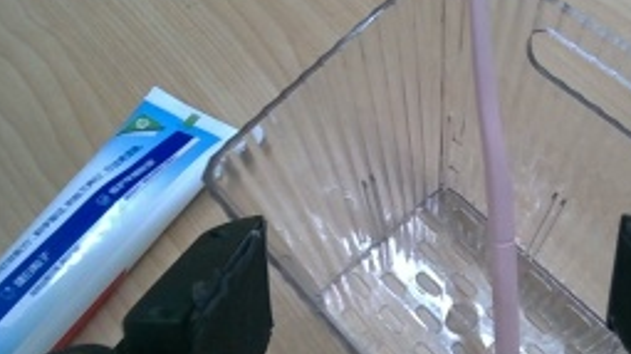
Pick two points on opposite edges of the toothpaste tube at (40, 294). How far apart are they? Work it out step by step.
True size ≈ 3.8 cm
Opposite edges: (1, 257), (77, 328)
Size in pixels = √((77 − 1)² + (328 − 257)²) = 104 px
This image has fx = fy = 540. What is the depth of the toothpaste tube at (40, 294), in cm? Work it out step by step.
Distance from the camera = focal length × true size ÷ size in pixels = 540 × 3.8 ÷ 104 = 19.7 cm
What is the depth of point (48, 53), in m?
0.287
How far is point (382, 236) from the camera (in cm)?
22.6
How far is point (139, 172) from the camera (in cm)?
22.9
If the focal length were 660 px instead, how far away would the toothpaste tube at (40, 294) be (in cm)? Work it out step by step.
Distance from the camera = focal length × true size ÷ size in pixels = 660 × 3.8 ÷ 104 = 24.1 cm
